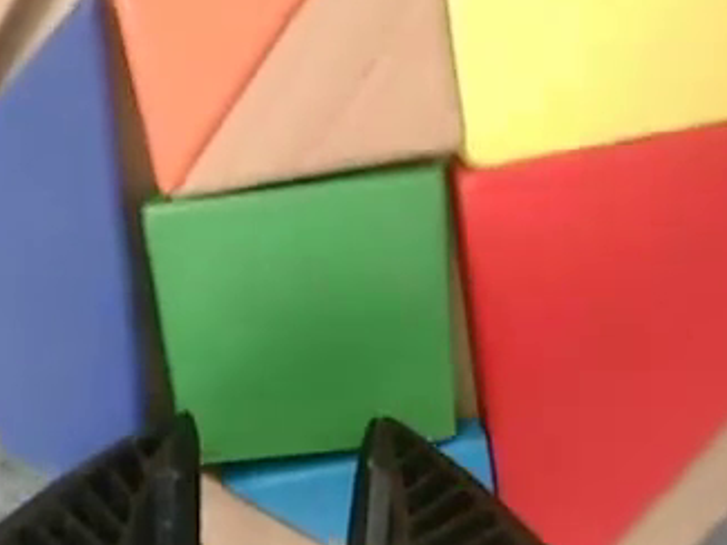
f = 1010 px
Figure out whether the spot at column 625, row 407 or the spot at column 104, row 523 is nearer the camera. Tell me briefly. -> Should be the spot at column 104, row 523.
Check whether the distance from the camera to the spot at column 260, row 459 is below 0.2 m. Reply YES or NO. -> YES
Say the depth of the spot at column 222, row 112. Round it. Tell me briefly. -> 0.12 m, roughly.
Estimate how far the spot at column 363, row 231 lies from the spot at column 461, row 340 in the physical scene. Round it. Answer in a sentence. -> I get 0.02 m.
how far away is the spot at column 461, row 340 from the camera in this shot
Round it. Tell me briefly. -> Estimated at 0.13 m.
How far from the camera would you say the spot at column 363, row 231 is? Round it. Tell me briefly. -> Approximately 0.12 m.
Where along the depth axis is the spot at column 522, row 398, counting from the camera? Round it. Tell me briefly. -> About 0.13 m from the camera.
